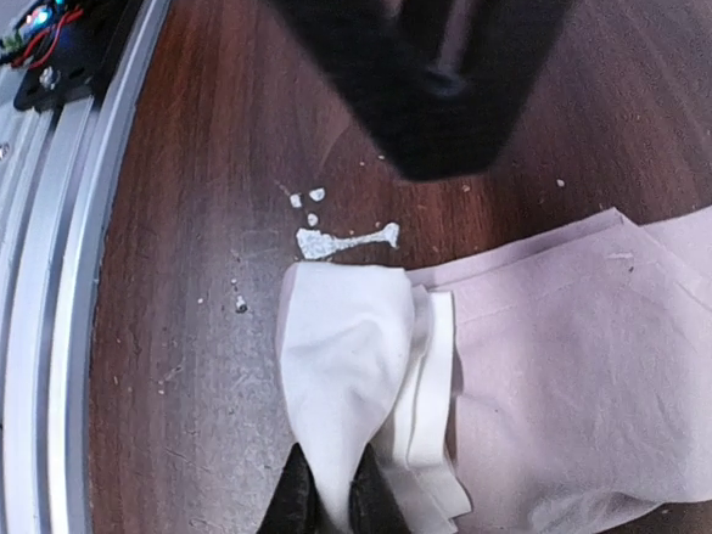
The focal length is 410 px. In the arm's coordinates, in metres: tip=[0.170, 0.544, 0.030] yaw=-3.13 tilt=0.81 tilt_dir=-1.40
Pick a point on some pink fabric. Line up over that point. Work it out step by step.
Pink fabric: at (581, 412)
Going straight down, the gripper lands at: (334, 461)
Error right in the picture ≈ 0.069 m
Error up in the picture ≈ 0.004 m
Picture right, in the arm's axes = (cos(yaw), sin(yaw)) = (cos(-3.13), sin(-3.13)) = (-1.000, -0.012)
Picture up, in the arm's axes = (-sin(yaw), cos(yaw)) = (0.012, -1.000)
Move = error right × picture right + error up × picture up = 0.069 × (-1.000, -0.012) + 0.004 × (0.012, -1.000) = (-0.069, -0.005) m
Goal = tip + move = (0.170, 0.544) + (-0.069, -0.005) = (0.101, 0.539) m
Length of the move = √((-0.069)² + (-0.005)²) = 0.069 m
Lined up to begin with (within 0.02 m)? 0.069 ≥ 0.02, so no
